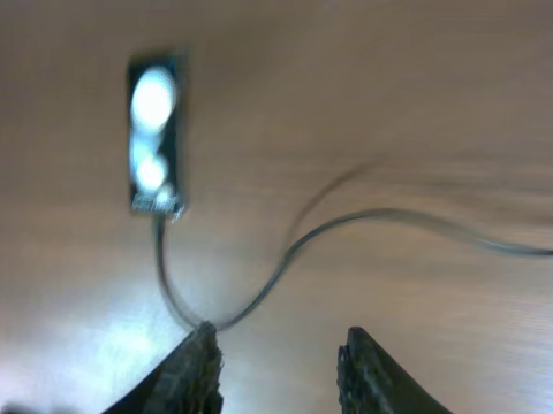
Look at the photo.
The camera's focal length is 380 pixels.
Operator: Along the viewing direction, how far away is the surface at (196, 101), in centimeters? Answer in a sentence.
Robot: The surface at (196, 101) is at a depth of 37.0 centimeters.
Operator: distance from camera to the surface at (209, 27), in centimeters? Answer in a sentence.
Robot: From the lens, the surface at (209, 27) is about 35.7 centimeters away.
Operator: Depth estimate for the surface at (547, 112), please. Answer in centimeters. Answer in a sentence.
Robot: In camera coordinates, the surface at (547, 112) has a depth of 24.0 centimeters.
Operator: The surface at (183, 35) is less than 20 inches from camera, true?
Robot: yes
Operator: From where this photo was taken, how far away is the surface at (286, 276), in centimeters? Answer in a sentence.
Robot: The z-distance from the camera to the surface at (286, 276) is 33.8 centimeters.
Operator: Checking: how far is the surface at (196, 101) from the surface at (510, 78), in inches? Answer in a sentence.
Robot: A string stretched from the surface at (196, 101) to the surface at (510, 78) would measure 10.6 inches.
